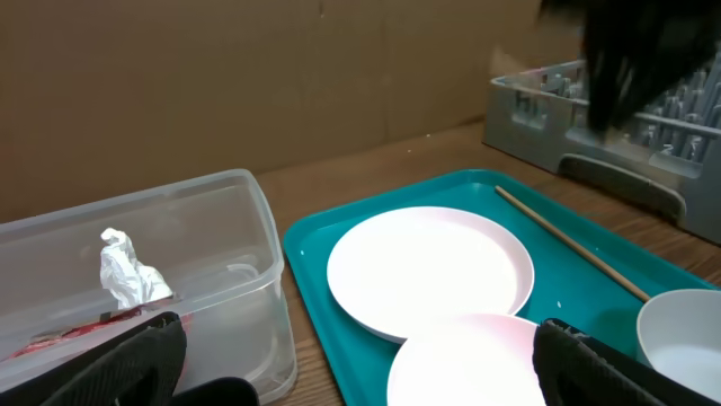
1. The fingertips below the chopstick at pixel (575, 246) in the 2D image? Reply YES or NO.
YES.
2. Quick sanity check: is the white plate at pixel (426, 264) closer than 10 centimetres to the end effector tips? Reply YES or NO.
NO
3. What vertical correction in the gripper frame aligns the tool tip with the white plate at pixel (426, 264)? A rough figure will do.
Shift 14 centimetres down.
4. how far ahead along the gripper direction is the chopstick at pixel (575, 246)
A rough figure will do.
I'd say 24 centimetres.
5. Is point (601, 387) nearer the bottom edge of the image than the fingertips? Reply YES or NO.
YES.
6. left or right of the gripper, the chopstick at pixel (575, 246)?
Right!
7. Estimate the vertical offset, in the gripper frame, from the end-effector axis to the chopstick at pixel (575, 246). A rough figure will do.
You'd move 13 centimetres down.
